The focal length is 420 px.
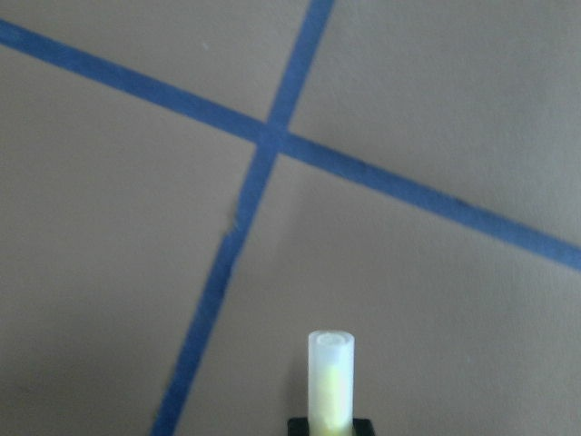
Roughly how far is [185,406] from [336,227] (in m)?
0.103

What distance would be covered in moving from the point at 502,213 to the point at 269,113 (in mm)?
115

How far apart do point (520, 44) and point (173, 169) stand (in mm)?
168

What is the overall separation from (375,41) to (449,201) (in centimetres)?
8.0

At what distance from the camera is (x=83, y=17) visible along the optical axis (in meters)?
0.184

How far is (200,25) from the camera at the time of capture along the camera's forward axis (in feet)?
0.612

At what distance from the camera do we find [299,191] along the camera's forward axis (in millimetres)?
188

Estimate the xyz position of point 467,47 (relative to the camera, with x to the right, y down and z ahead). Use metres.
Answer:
(0.081, -0.077, 0.192)

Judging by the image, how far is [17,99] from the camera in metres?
0.183

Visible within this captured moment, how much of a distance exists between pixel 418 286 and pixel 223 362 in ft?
0.307

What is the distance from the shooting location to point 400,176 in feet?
0.622

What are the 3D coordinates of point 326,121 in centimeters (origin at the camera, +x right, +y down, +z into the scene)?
(1.6, -4.3, 18.9)

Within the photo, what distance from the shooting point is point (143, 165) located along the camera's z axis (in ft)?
0.607

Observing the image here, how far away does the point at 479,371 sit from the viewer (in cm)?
19.0

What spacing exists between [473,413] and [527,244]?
0.081 metres

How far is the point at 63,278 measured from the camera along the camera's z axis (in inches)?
7.20

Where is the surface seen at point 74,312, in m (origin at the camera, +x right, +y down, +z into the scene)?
(-0.095, 0.042, 0.183)

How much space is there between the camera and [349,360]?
5.58 inches
